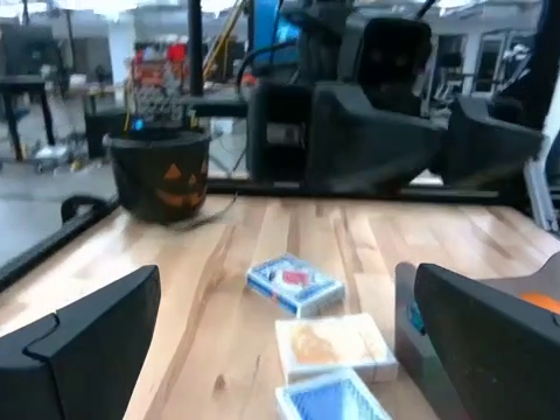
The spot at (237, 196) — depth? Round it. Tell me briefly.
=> Around 74 centimeters.
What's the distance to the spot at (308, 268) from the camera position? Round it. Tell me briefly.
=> Approximately 45 centimeters.
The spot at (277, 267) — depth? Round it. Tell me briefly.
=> I'd say 45 centimeters.
